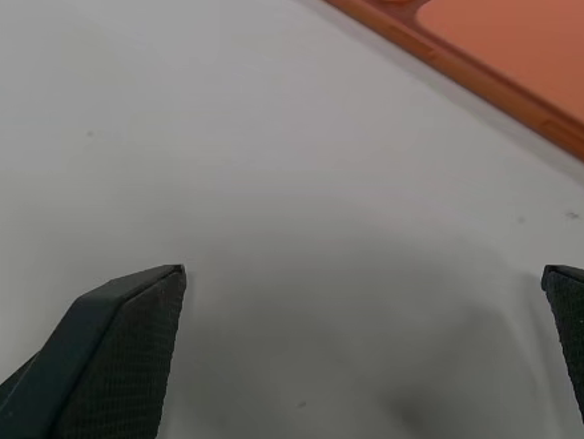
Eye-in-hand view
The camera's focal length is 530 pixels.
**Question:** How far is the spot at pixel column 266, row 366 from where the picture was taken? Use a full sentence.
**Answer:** The spot at pixel column 266, row 366 lies at roughly 10.3 cm from the camera.

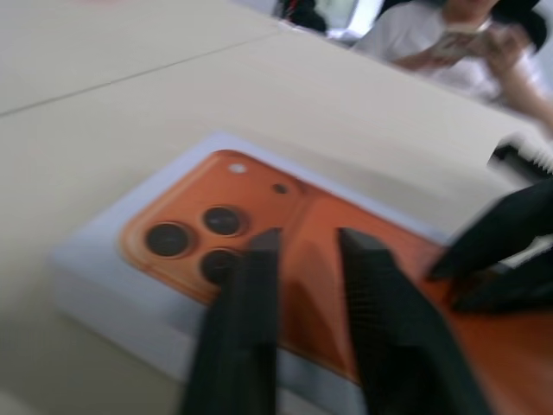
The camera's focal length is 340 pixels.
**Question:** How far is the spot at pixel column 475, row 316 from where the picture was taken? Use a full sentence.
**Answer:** The spot at pixel column 475, row 316 lies at roughly 11.2 cm from the camera.

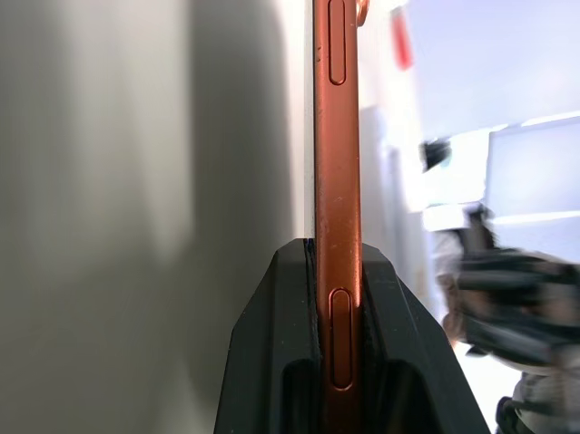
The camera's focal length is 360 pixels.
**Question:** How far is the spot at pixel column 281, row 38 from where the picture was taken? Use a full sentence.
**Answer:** The spot at pixel column 281, row 38 lies at roughly 17.3 cm from the camera.

